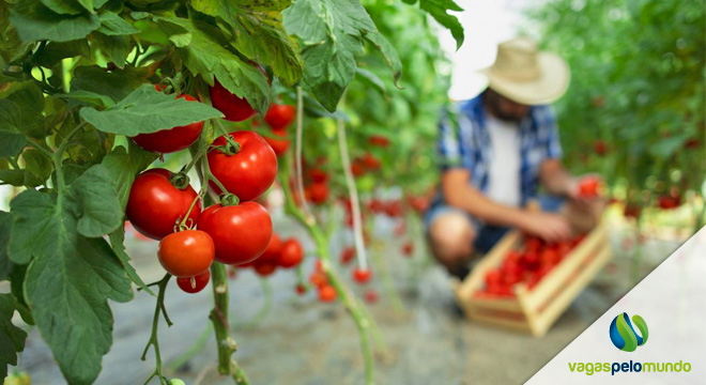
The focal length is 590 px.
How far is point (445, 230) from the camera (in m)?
2.230
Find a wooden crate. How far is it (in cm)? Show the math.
Pixel: (542, 293)
Endpoints: (465, 312), (611, 255)
Apparent size = sqrt((611 - 465)^2 + (312 - 255)^2) = 157 px
Physical size ≈ 49.1 cm
Distance = focal length * physical size / apparent size = 590 * 49.1 / 157 = 184.5 cm
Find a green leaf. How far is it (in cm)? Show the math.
Pixel: (148, 113)
Endpoints: (81, 117), (219, 111)
Apparent size = sqrt((219 - 81)^2 + (117 - 111)^2) = 138 px
Physical size ≈ 11.2 cm
Distance = focal length * physical size / apparent size = 590 * 11.2 / 138 = 47.9 cm
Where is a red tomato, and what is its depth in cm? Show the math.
Pixel: (159, 204)
Endpoints: (127, 200), (200, 209)
Apparent size = sqrt((200 - 127)^2 + (209 - 200)^2) = 74 px
Physical size ≈ 6.4 cm
Distance = focal length * physical size / apparent size = 590 * 6.4 / 74 = 51.0 cm
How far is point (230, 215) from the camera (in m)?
0.527
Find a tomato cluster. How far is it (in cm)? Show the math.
Pixel: (225, 218)
Endpoints: (188, 291), (261, 68)
Apparent size = sqrt((261 - 188)^2 + (291 - 68)^2) = 235 px
Physical size ≈ 21.1 cm
Distance = focal length * physical size / apparent size = 590 * 21.1 / 235 = 53.0 cm
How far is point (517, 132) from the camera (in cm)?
249.2
